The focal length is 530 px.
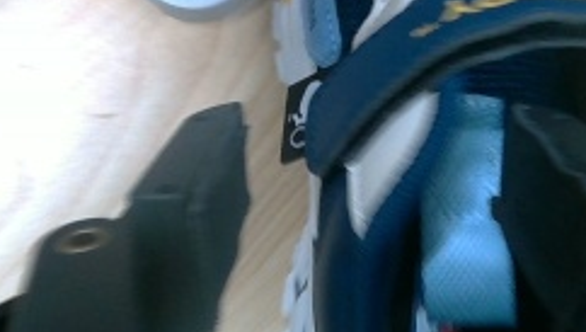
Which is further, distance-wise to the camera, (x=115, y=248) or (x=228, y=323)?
(x=228, y=323)

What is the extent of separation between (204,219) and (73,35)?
0.453 feet

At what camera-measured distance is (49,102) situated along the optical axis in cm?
18.7

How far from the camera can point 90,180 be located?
0.605 ft

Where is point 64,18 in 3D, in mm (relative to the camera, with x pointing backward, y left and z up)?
(-190, 79, 52)

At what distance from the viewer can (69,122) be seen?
0.186 m

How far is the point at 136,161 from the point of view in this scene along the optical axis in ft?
0.607

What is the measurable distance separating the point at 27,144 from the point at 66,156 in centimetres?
1.4

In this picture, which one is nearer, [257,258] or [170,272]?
[170,272]

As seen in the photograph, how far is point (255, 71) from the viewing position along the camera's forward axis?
0.616 ft

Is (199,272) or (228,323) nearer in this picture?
(199,272)

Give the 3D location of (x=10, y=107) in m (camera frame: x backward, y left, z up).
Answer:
(-0.187, 0.095, 0.020)

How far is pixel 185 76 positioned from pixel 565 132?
133mm

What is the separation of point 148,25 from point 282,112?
0.184 feet

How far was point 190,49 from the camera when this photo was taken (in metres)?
0.189

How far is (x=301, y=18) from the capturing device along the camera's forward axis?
15.9 centimetres

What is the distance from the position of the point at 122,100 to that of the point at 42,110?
27 millimetres

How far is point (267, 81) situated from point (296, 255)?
6.2 centimetres

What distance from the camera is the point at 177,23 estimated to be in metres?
0.190

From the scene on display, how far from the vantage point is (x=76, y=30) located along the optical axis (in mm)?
190

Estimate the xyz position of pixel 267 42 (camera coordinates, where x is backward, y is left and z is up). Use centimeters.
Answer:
(-18.9, 0.9, 4.4)
